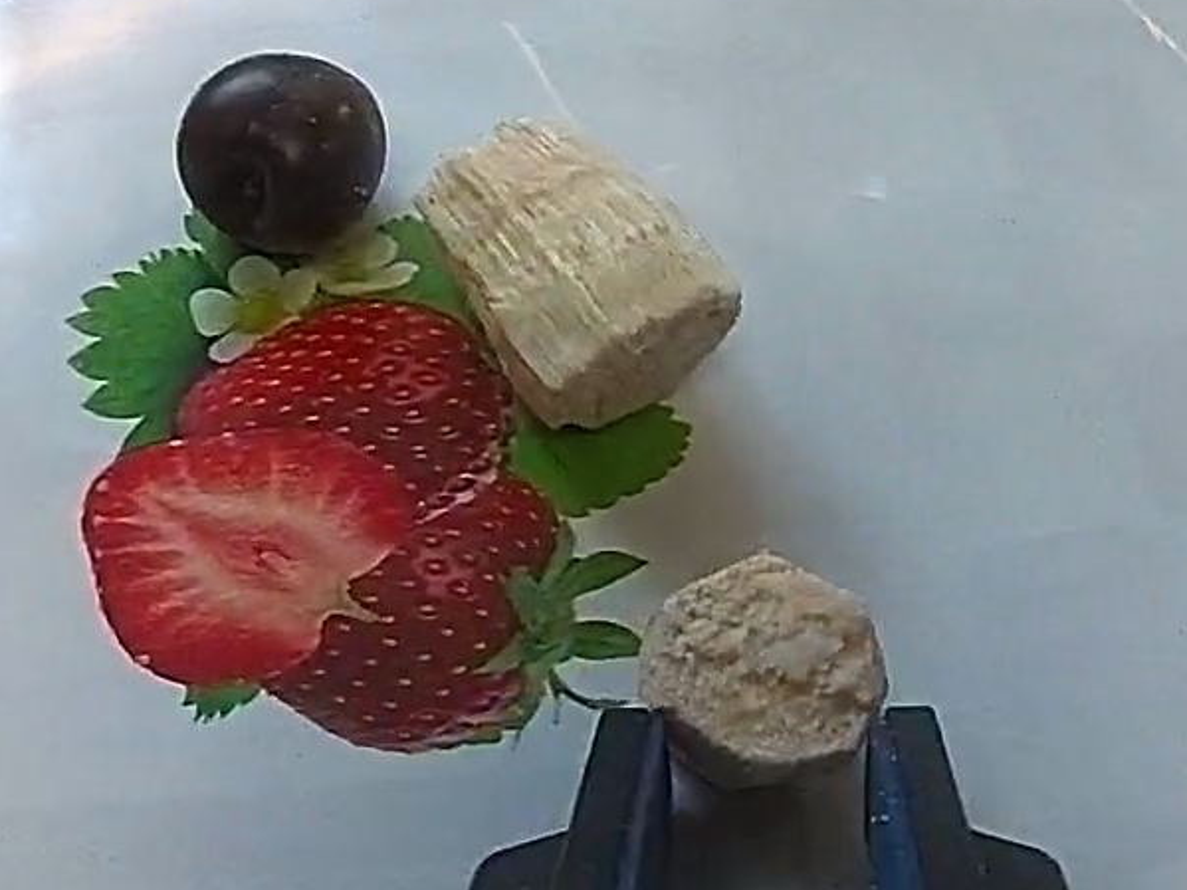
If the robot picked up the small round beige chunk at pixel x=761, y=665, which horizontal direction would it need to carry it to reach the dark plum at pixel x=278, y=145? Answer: Left
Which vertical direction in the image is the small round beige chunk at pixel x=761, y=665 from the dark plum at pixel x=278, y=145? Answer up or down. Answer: Down
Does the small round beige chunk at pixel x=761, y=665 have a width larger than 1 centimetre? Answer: Yes
